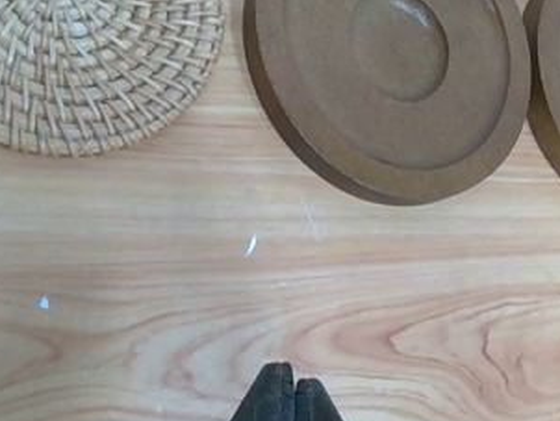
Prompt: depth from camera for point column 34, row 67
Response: 0.208m

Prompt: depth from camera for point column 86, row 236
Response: 0.208m

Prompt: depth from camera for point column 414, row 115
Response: 0.252m

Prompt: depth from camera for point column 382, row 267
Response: 0.245m

